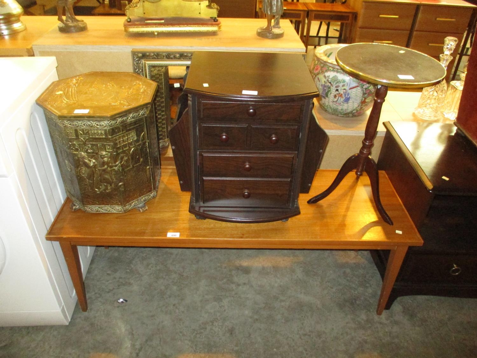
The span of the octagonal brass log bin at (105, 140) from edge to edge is 0.3 meters.
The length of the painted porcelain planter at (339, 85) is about 0.3 meters.
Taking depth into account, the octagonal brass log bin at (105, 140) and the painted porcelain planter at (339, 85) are 0.9 meters apart.
